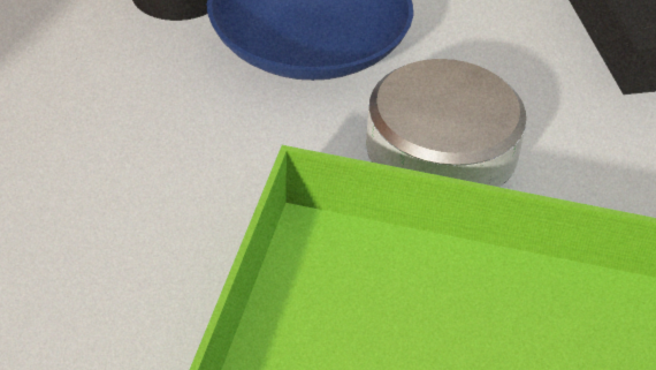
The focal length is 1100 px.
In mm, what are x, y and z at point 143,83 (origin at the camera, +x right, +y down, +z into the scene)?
(-108, -59, 644)

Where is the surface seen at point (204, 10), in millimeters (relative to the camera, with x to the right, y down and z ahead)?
(-78, -109, 691)

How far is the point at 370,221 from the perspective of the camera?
568 mm

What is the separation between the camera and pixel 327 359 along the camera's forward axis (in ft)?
1.661

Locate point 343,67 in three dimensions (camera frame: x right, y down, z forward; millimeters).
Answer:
(9, -66, 616)

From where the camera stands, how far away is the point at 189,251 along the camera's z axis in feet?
1.816

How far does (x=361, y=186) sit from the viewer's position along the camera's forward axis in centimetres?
55.4

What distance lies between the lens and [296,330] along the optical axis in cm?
51.7

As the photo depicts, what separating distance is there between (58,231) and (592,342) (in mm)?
270

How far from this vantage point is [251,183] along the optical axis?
23.18 inches

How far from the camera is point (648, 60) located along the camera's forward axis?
0.634 m

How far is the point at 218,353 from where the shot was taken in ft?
1.595

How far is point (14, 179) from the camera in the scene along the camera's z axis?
0.585 meters
